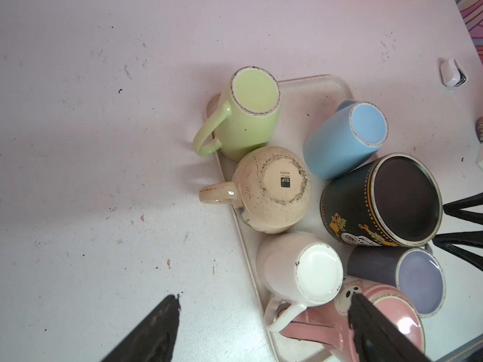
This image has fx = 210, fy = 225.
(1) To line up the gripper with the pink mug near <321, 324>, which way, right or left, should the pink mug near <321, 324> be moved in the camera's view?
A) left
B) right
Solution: A
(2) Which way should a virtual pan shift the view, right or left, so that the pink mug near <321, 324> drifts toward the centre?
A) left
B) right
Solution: B
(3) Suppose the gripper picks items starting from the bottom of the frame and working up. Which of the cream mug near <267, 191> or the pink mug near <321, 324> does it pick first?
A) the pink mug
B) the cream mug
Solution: A
